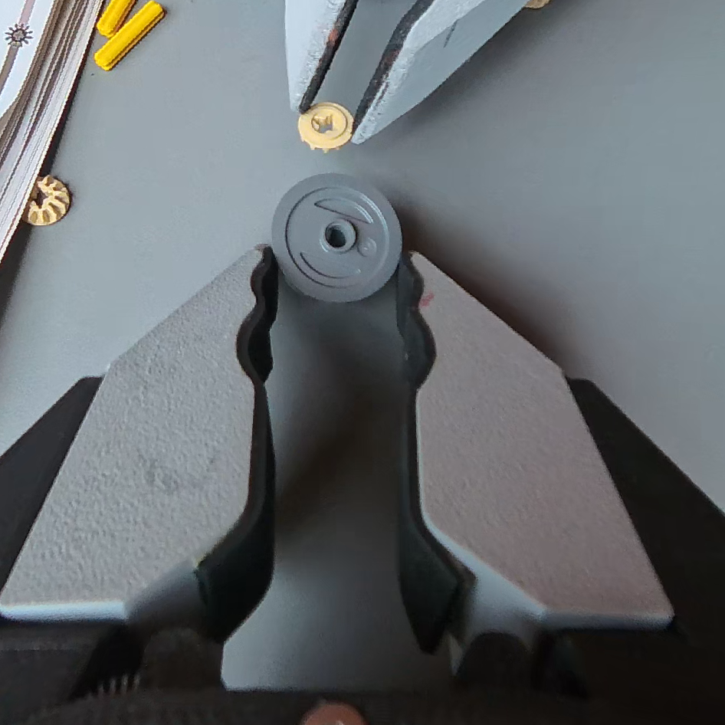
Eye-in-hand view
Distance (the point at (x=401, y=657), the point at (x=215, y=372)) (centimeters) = 9
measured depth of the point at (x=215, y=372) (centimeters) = 9
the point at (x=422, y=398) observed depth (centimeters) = 9
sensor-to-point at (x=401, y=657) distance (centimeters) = 14
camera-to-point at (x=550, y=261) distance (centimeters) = 17
